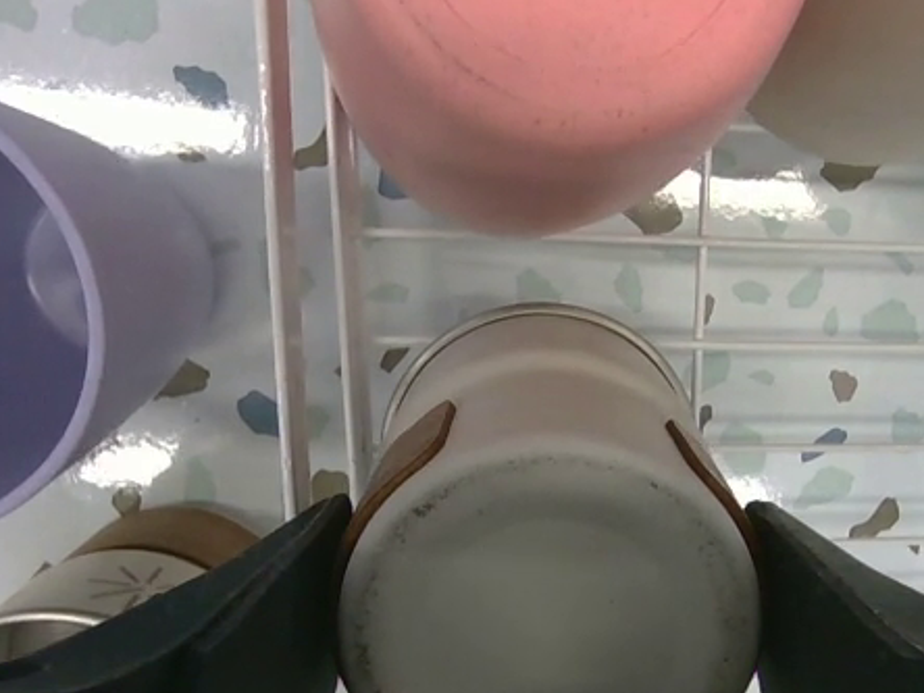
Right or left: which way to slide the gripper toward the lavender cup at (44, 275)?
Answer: left
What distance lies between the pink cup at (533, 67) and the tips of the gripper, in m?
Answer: approximately 0.085 metres
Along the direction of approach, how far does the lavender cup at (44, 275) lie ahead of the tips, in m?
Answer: approximately 0.093 metres
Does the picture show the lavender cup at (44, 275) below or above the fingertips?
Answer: above
